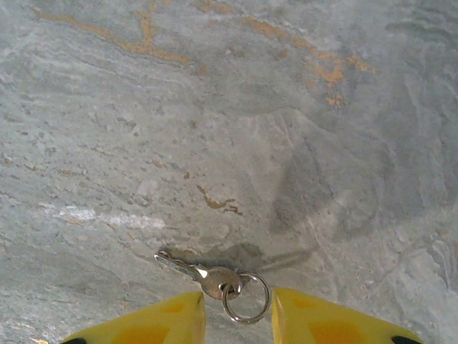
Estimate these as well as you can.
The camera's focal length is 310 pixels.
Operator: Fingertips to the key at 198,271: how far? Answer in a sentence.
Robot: From the end effector fingertips to the key at 198,271 it is 18mm.
